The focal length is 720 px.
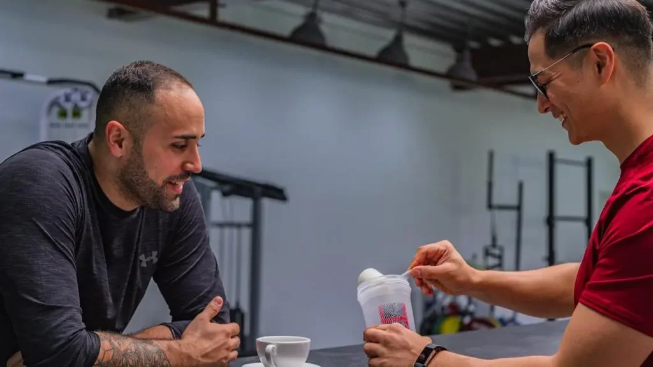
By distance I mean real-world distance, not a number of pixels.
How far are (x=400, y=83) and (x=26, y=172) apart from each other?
5.54 metres

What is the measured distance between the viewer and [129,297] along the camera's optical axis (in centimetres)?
186

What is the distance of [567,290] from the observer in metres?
1.73

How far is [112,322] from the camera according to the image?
1.79 meters

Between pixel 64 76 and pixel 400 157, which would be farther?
pixel 400 157

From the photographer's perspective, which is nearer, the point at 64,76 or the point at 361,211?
the point at 64,76

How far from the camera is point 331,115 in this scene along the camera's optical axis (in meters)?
6.15

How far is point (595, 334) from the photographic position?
1080 mm

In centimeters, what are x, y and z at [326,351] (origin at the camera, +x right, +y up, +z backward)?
(0, -42, -181)

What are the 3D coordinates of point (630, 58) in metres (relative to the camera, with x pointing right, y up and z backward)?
(0.52, 0.21, -1.22)

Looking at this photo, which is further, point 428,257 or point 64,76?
point 64,76

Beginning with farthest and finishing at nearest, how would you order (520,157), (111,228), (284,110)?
(520,157), (284,110), (111,228)

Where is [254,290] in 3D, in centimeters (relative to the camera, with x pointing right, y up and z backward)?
(-45, -67, -447)

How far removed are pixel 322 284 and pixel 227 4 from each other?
2474 mm

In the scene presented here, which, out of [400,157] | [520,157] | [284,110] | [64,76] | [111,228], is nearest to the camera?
[111,228]

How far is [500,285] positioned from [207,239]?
84cm

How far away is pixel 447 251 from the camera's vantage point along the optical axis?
72.2 inches

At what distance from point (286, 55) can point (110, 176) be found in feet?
13.7

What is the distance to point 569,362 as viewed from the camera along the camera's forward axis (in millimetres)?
1118

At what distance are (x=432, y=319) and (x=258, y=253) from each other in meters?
2.46

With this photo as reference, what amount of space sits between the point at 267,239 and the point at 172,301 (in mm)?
3607

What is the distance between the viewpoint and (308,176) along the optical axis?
591cm

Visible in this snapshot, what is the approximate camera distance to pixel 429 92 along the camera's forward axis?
7203 mm
